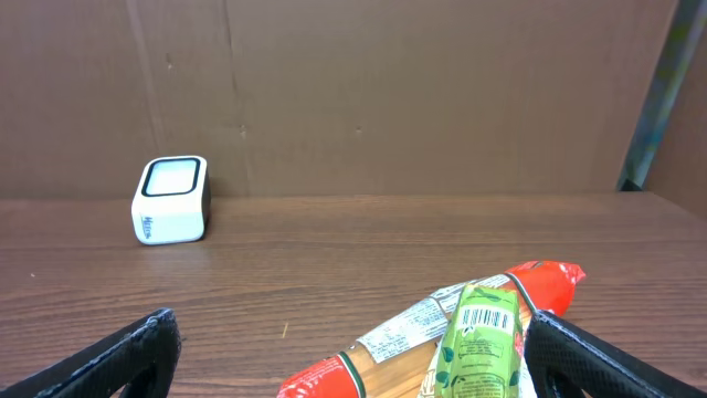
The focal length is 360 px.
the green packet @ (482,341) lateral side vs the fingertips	right
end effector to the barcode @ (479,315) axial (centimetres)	11.4
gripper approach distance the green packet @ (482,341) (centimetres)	9.3
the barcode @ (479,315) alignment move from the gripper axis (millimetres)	86 to the right, 100 down
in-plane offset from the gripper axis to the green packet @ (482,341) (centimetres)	8.1 to the right, 10.2 down
